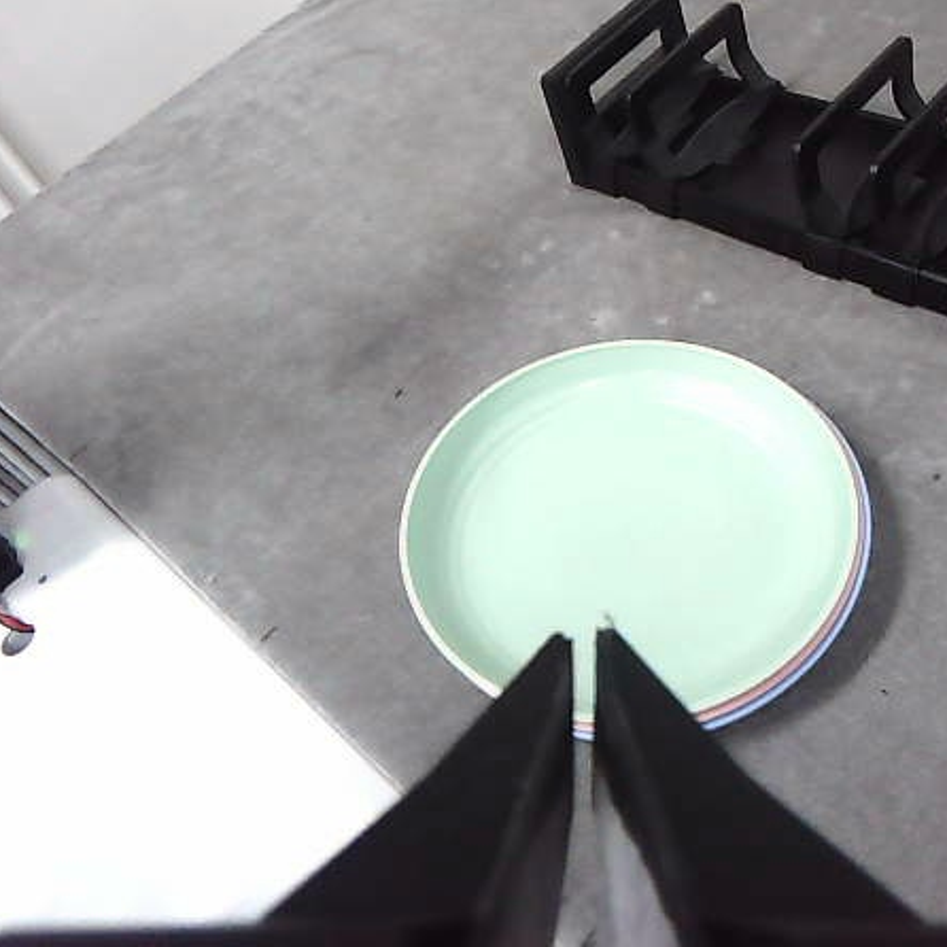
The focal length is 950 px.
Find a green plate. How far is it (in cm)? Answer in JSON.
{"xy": [644, 489], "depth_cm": 45.9}
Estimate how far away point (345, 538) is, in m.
0.503
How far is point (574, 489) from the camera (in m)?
0.470
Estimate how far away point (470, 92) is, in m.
0.747
